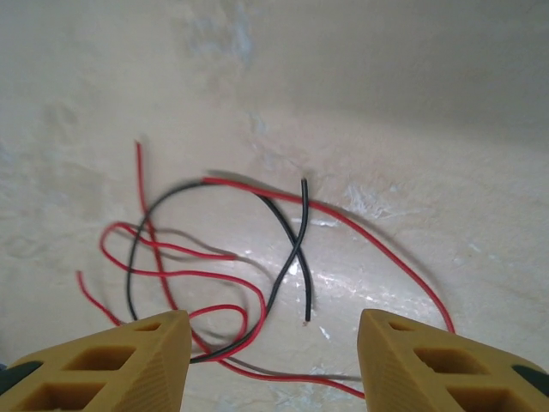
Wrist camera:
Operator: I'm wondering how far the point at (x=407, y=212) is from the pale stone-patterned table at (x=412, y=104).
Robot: roughly 5.4 cm
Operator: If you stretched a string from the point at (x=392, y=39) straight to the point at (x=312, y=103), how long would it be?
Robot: roughly 4.8 cm
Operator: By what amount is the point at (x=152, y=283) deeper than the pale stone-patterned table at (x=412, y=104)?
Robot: roughly 8.3 cm
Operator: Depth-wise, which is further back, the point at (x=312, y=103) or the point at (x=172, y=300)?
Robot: the point at (x=172, y=300)
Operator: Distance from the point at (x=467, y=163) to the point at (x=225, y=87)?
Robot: roughly 13.4 cm
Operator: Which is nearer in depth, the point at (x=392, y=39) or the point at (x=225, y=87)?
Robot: the point at (x=392, y=39)
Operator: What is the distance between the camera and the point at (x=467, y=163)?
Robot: roughly 16.1 cm
